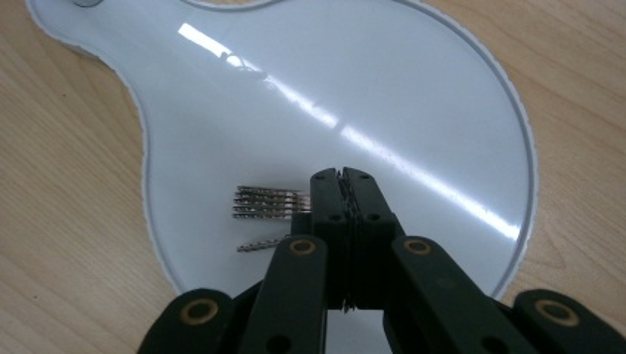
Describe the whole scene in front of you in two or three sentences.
A white tray with a raised rim, wide and round at one end and narrower at the other, lies on a light wood-grain surface. Several thin, twisted metal pieces that look like drill bits lie on it, partly hidden by my black gripper. A bright streak of light is reflected across the tray's glossy surface.
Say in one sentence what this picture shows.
A black gripper is over a white, rounded tray that holds several thin metal pieces, on a light wooden surface.
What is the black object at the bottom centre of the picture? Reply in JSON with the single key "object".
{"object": "gripper"}
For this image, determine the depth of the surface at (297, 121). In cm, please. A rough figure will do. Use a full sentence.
The distance between the lens and the surface at (297, 121) is 14 cm.
